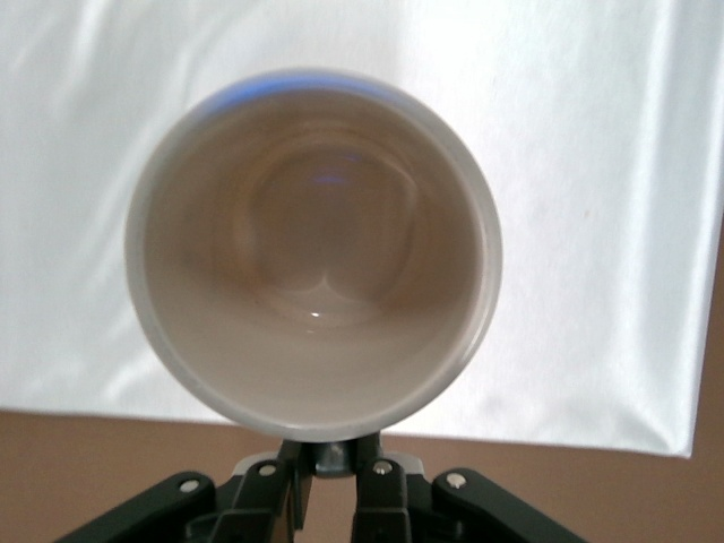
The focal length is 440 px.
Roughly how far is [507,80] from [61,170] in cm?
28.3

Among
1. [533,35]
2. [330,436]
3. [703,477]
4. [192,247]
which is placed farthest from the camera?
[703,477]

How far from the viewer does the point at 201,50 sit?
0.267 m

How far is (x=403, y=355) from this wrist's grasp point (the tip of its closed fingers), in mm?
45

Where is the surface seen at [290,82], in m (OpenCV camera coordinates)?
(-0.021, -0.053, 0.121)

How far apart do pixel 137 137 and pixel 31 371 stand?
16.6 centimetres

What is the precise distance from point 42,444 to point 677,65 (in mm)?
471

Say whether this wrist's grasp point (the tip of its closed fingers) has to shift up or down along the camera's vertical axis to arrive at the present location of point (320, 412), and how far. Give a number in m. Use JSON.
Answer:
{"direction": "up", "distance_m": 0.021}

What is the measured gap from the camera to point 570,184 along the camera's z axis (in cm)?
27.3

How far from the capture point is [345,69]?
10.56 inches

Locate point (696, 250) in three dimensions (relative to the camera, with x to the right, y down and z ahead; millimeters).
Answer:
(209, -14, 274)

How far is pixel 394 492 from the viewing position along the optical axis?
0.106m

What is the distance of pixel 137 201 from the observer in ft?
0.393

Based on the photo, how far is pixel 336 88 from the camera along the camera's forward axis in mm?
124

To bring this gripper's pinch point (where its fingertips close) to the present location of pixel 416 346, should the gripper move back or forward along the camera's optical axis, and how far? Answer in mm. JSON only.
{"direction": "back", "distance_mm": 20}

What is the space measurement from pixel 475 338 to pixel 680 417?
0.799 feet

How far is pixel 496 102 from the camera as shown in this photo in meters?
0.270

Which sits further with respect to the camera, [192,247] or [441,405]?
[441,405]

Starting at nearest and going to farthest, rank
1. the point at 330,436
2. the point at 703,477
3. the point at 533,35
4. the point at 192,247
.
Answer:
the point at 330,436 < the point at 192,247 < the point at 533,35 < the point at 703,477

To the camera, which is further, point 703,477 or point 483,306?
point 703,477

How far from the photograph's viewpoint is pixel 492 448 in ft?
0.938

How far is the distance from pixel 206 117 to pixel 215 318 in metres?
0.064

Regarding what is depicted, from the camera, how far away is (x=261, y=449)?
28.7cm

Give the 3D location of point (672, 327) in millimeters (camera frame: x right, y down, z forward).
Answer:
(197, 35, 277)

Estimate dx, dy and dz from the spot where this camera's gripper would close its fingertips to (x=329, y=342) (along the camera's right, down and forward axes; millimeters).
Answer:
(-2, -34, 2)

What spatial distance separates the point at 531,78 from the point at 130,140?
0.824 feet
